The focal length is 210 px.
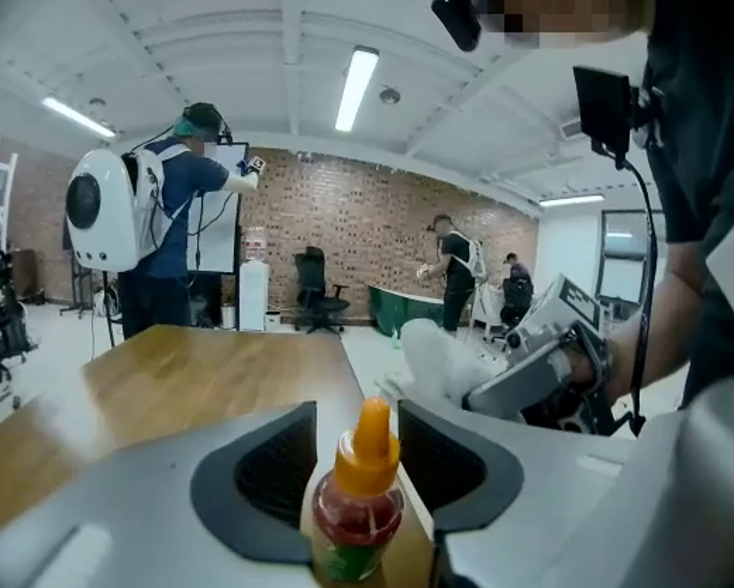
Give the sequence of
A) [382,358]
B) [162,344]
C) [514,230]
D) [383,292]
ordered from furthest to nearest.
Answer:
[514,230]
[383,292]
[382,358]
[162,344]

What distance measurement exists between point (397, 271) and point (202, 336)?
302.4 centimetres

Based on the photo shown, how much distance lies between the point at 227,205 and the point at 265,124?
7.923ft

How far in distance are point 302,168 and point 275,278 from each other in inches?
64.44

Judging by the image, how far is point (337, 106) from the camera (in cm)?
221.7

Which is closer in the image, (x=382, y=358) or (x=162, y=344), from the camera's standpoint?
(x=162, y=344)

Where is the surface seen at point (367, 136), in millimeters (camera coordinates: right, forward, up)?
(17, 2876, 2444)

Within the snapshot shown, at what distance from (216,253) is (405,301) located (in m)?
2.09

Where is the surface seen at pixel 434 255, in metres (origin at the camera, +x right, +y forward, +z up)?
(1.136, 3.480, 0.643)

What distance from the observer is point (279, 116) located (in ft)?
7.70

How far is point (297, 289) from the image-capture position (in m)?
2.94

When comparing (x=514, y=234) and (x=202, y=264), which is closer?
(x=202, y=264)

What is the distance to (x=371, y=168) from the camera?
9.935 ft

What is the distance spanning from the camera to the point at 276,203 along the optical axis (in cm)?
270.9

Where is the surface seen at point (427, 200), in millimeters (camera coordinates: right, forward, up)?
(1013, 3347, 1554)

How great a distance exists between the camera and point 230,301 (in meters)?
2.71

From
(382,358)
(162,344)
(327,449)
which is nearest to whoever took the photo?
(327,449)

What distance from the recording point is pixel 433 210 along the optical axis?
339.1cm

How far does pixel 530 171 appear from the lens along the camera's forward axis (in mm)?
2760

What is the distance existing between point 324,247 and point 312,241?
19.7cm

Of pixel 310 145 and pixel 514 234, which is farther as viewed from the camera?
pixel 514 234

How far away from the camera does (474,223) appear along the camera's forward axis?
3.65 m

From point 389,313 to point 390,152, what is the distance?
2.55 metres
